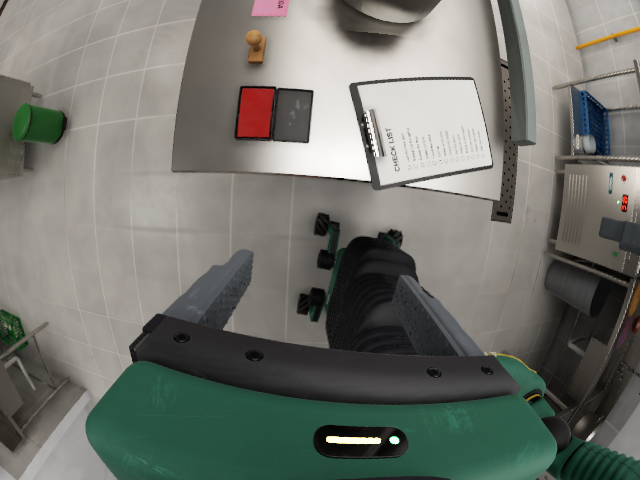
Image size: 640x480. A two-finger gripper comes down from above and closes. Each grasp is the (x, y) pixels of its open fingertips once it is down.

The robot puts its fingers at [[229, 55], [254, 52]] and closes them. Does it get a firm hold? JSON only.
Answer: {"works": false, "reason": "slips"}

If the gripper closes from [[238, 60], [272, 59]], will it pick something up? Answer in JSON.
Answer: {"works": false, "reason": "misses"}

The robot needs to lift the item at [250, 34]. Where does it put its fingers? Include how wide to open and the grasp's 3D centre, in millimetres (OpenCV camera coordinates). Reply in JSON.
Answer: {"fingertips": [[242, 47], [268, 39]], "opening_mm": 51, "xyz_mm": [-121, -369, 395]}

